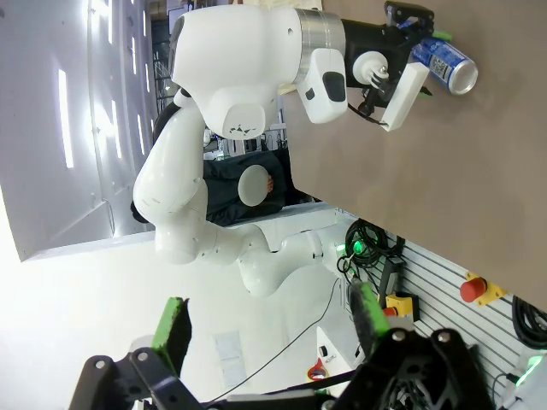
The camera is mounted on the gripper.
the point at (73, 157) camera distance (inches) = 114
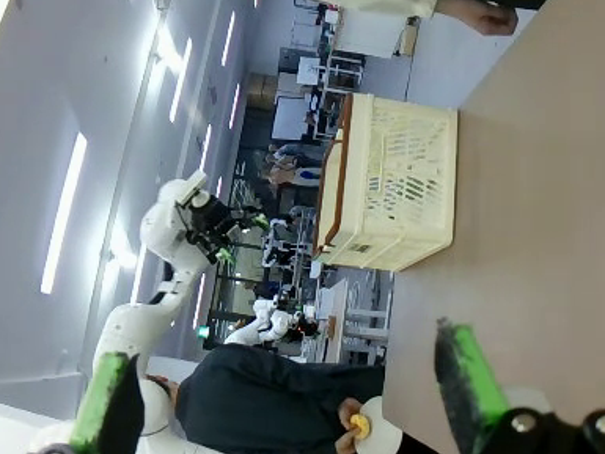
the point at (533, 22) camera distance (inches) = 27
